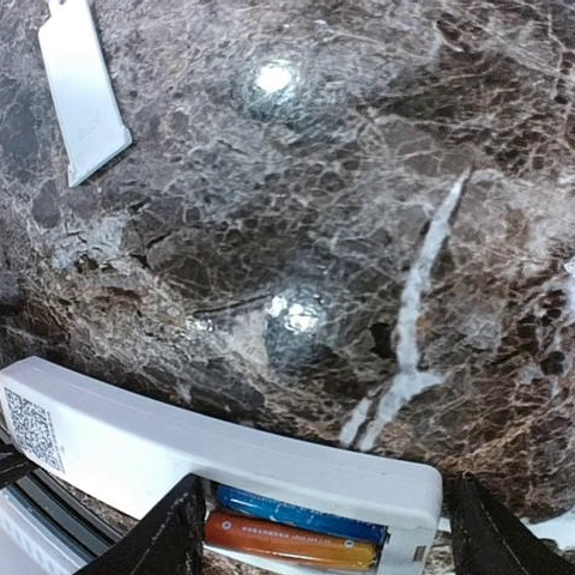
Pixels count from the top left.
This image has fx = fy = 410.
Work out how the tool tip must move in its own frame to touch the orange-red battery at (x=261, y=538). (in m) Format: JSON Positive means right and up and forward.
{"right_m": -0.016, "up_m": -0.004, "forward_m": -0.011}
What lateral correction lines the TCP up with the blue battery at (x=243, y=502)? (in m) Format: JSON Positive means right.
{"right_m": -0.020}
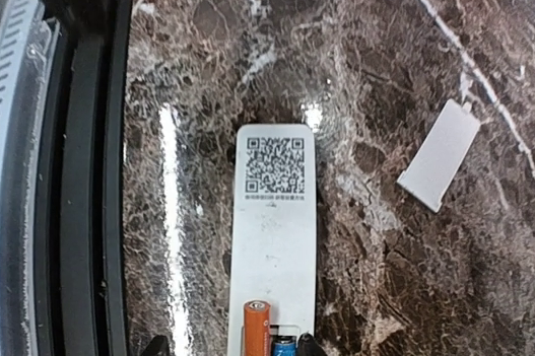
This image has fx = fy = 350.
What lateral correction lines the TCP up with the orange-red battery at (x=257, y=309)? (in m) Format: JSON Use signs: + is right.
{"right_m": 0.009}
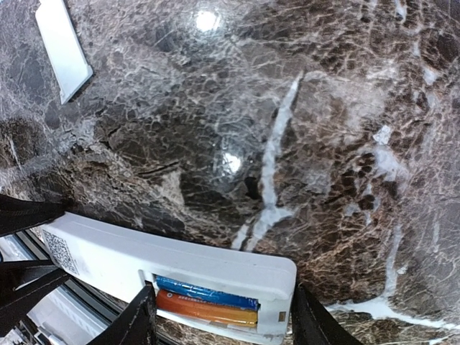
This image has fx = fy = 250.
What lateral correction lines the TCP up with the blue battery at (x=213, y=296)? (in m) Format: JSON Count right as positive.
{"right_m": -0.004}
